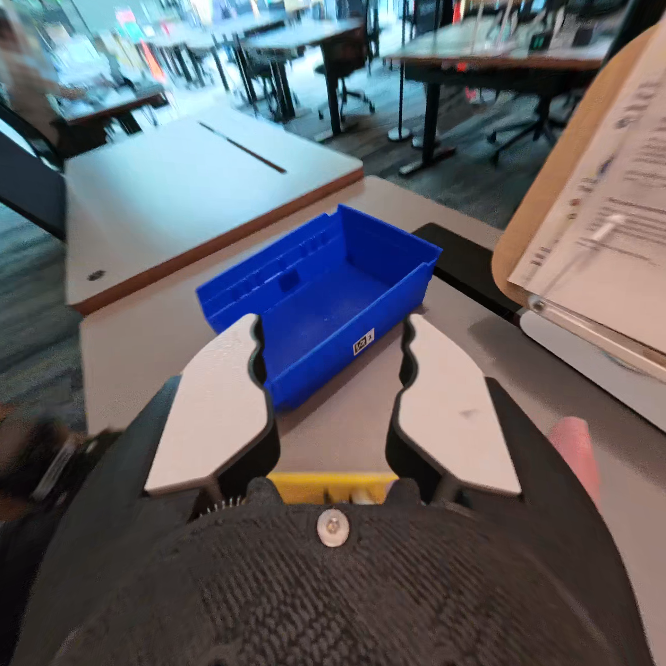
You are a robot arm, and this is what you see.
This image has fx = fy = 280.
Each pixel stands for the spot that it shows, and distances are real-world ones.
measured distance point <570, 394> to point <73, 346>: 223.1 cm.
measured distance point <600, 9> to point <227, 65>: 492.3 cm.
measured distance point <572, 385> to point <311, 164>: 79.2 cm.
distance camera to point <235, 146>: 100.0 cm.
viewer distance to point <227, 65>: 439.8 cm.
